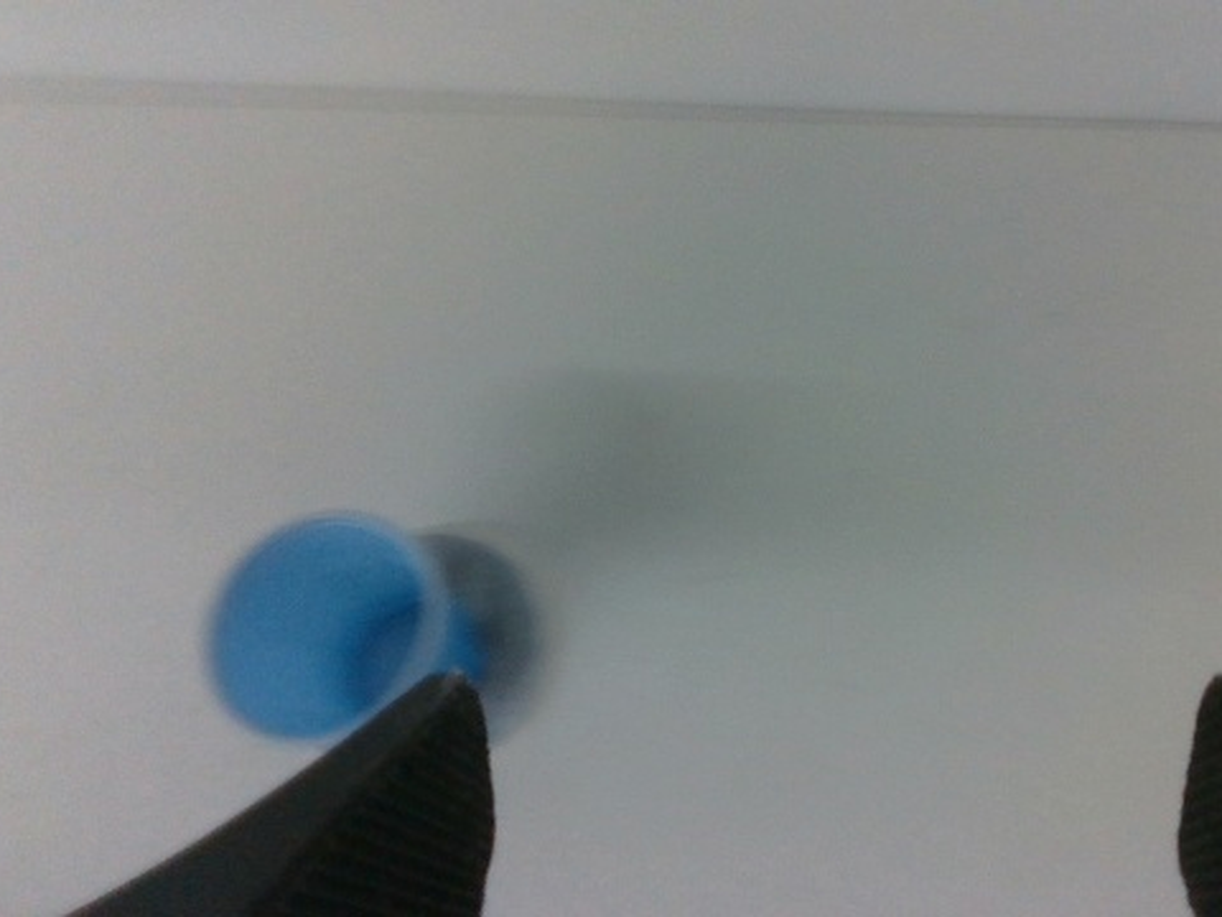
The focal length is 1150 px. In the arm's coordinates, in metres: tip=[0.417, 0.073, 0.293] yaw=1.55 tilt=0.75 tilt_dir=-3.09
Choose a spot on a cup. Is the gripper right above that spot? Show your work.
Cup: at (324, 627)
Going straight down, the gripper lands at: (851, 896)
Error right in the image: about -0.175 m
Error up in the image: about 0.082 m
Image right, in the arm's axes = (cos(yaw), sin(yaw)) = (cos(1.55), sin(1.55)) = (0.021, 1.000)
Image up, in the arm's axes = (-sin(yaw), cos(yaw)) = (-1.000, 0.021)
Move = error right * image right + error up * image up = -0.175 * (0.021, 1.000) + 0.082 * (-1.000, 0.021) = (-0.086, -0.173) m
Target = tip + move = (0.417, 0.073) + (-0.086, -0.173) = (0.331, -0.100) m
Length of the move = sqrt((-0.086)^2 + (-0.173)^2) = 0.193 m
Lined up (within 0.02 m)? 0.193 >= 0.02, so no
